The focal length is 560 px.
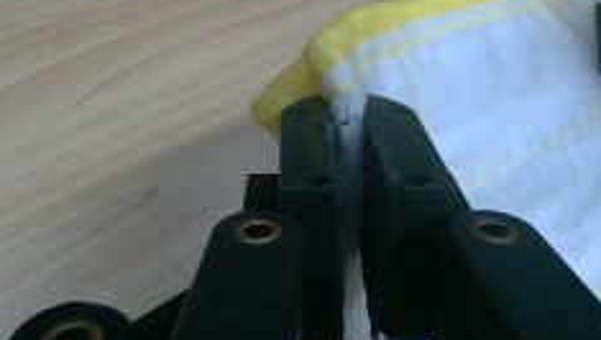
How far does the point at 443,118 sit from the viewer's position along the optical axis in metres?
0.116

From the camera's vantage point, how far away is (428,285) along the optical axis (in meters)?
0.077

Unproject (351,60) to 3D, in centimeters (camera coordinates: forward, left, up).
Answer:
(10.5, -1.0, 2.1)

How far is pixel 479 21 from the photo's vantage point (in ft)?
0.415

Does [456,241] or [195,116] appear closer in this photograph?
[456,241]

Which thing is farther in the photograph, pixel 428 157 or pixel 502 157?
pixel 502 157

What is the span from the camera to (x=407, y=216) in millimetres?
77

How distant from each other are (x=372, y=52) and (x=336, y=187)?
4.1 centimetres

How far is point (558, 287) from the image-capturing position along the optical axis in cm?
6.1

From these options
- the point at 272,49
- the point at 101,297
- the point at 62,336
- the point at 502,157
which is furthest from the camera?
the point at 272,49

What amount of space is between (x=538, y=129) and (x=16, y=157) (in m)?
0.167

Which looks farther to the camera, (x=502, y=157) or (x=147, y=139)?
(x=147, y=139)

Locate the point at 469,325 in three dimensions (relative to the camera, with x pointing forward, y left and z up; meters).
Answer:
(0.066, -0.020, -0.018)

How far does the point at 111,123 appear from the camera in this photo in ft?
0.676

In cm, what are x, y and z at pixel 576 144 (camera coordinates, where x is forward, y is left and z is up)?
(13.4, -6.6, 0.6)

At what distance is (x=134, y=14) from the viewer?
0.235 metres

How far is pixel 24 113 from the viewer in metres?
0.201

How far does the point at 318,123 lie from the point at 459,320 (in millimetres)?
41

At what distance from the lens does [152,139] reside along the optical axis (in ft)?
0.676

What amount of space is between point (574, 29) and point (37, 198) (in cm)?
17.3

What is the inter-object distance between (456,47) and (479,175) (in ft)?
0.093

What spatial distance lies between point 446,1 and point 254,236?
81 mm

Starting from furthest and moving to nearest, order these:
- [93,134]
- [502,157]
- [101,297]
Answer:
[93,134]
[101,297]
[502,157]
